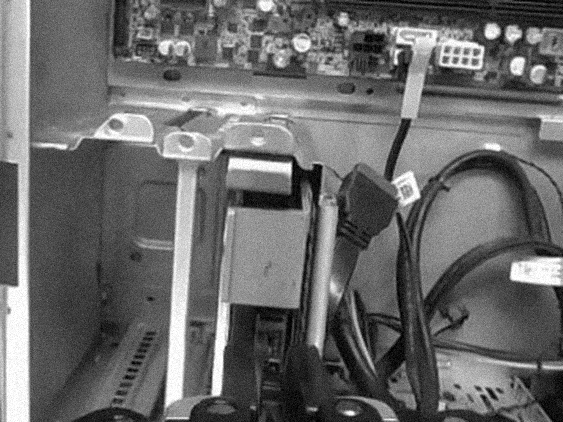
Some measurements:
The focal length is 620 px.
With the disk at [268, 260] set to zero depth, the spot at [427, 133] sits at 5.9 inches.
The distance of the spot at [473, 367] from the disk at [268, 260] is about 8.3 inches.
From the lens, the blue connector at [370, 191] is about 10.1 inches away.
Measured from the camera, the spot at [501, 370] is 13.3 inches away.
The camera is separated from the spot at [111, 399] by 10.0 inches.
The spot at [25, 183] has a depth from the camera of 6.0 inches.
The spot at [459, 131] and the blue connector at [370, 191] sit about 3.4 inches from each other.
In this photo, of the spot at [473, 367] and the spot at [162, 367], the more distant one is the spot at [473, 367].
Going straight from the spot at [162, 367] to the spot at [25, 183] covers 6.0 inches.
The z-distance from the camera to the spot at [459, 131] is 12.4 inches.
